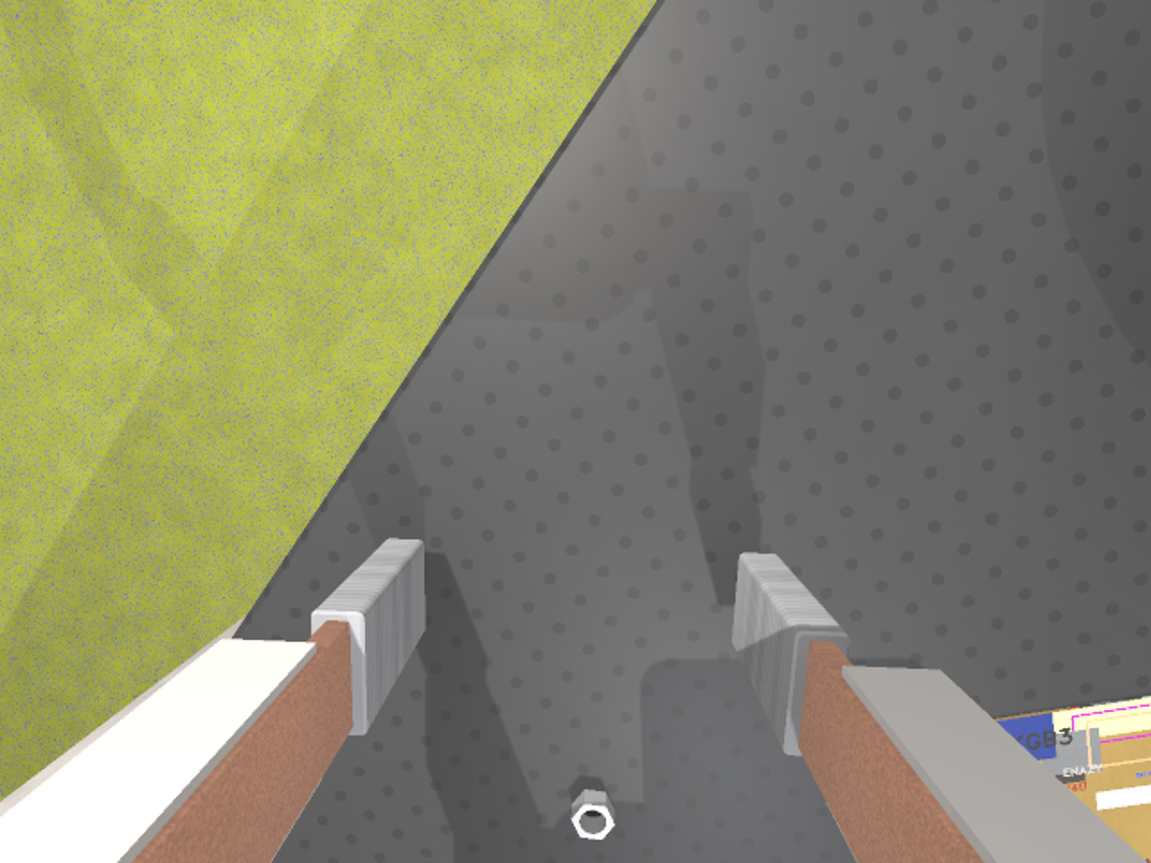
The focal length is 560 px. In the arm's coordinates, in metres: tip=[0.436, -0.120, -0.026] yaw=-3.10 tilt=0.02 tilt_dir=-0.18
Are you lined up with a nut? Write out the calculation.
Nut: pixel (592, 824)
Going straight down, the gripper lands at: (580, 577)
Gap right in the picture ≈ 0.005 m
Gap up in the picture ≈ -0.066 m
Picture right, in the arm's axes = (cos(yaw), sin(yaw)) = (cos(-3.10), sin(-3.10)) = (-0.999, -0.042)
Picture up, in the arm's axes = (-sin(yaw), cos(yaw)) = (0.042, -0.999)
Move = gap right × picture right + gap up × picture up = 0.005 × (-0.999, -0.042) + (-0.066) × (0.042, -0.999) = (-0.008, 0.066) m
Target = tip + move = (0.436, -0.120) + (-0.008, 0.066) = (0.428, -0.054) m
Length of the move = √((-0.008)² + 0.066²) = 0.066 m
Lined up (within 0.02 m)? 0.066 ≥ 0.02, so no
